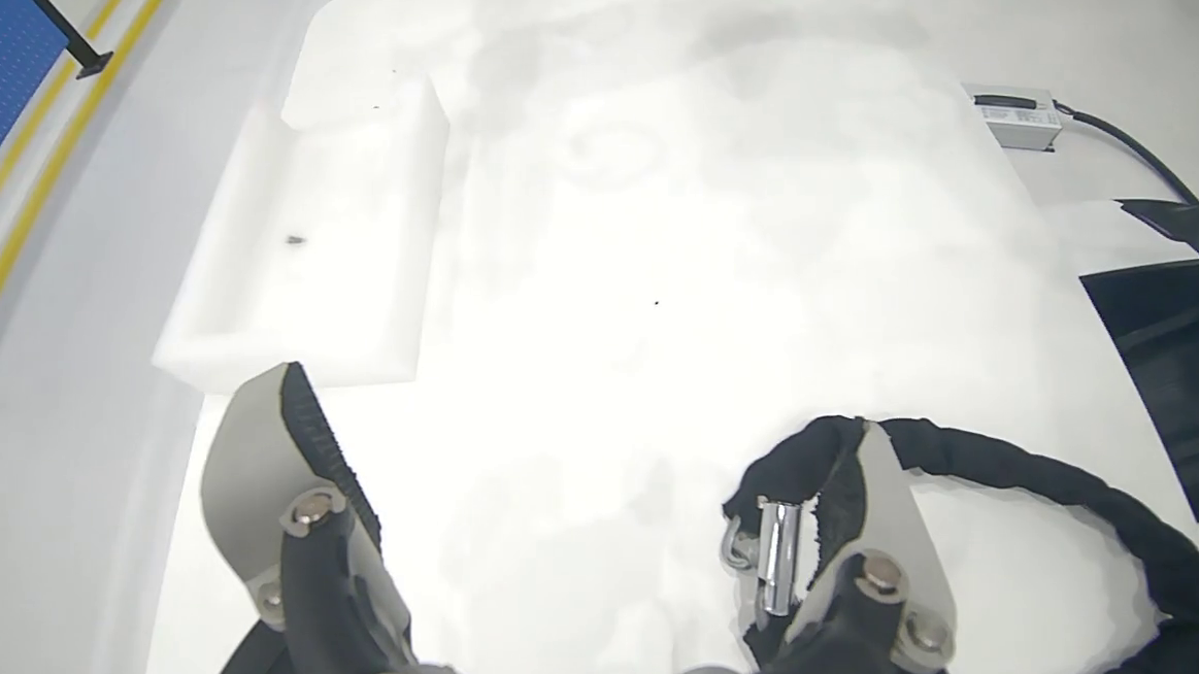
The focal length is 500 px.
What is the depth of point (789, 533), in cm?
22.7
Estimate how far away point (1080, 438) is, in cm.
25.6
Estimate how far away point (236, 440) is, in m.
0.093
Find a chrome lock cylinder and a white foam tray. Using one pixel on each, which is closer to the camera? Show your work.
Chrome lock cylinder: at (777, 554), depth ≈ 22.6 cm
White foam tray: at (303, 267), depth ≈ 36.4 cm
Compare the depths: 22.6 < 36.4
Answer: chrome lock cylinder
